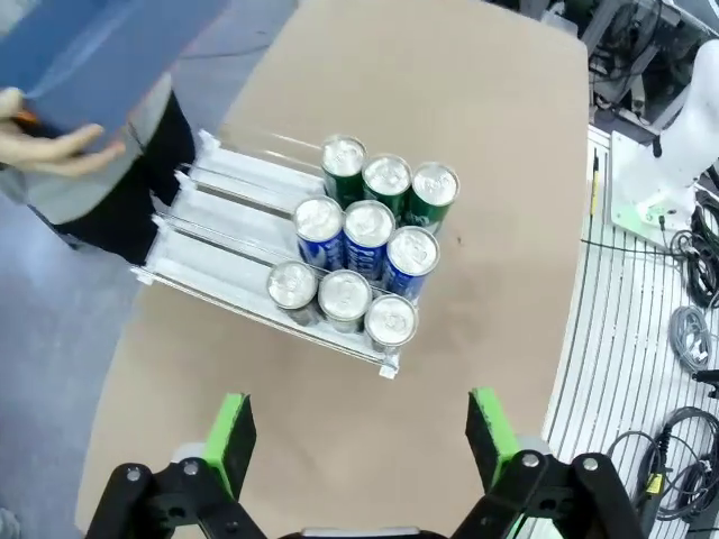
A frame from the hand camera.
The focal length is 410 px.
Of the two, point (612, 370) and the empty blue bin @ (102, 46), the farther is point (612, 370).
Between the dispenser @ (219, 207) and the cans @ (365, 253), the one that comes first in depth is the cans.
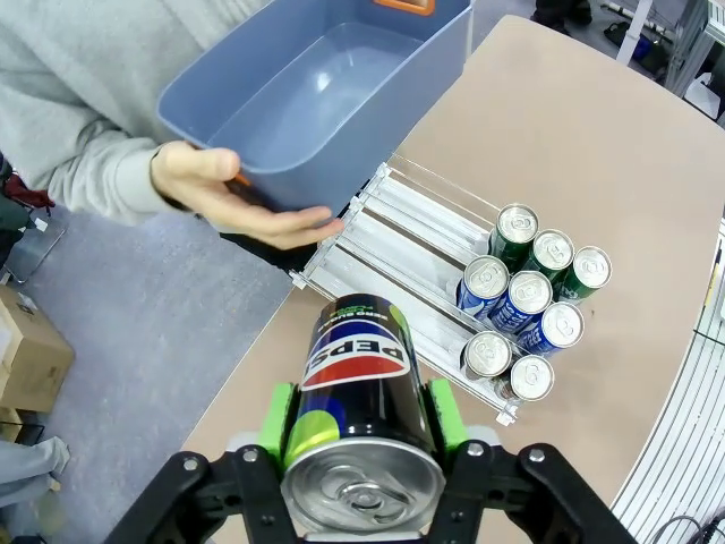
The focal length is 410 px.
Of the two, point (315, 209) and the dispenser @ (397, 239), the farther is the dispenser @ (397, 239).
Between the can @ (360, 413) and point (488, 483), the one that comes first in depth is point (488, 483).
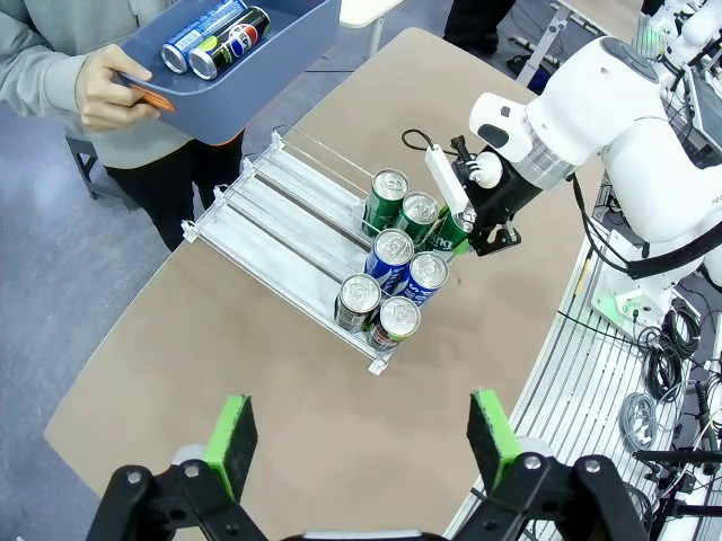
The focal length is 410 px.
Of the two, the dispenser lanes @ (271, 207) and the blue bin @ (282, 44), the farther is the dispenser lanes.
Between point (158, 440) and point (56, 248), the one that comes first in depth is point (158, 440).
